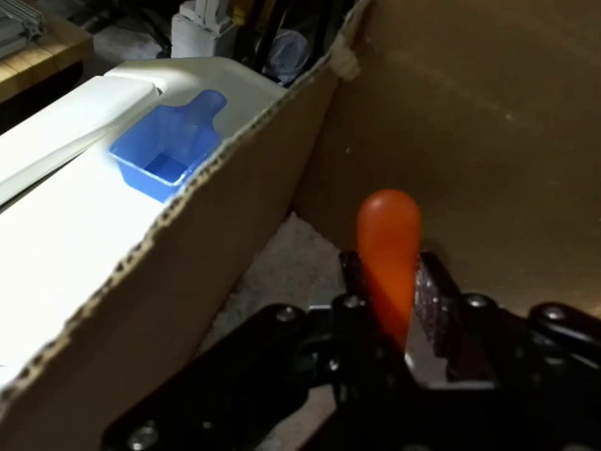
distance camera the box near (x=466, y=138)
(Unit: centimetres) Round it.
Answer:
17
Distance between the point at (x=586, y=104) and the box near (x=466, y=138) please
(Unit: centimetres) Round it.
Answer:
4
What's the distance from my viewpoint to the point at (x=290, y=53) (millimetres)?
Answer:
1749
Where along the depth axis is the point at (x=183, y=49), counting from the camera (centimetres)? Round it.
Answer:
182
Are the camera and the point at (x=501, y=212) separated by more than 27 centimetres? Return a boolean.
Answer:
false
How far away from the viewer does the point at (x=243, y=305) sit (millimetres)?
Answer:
215
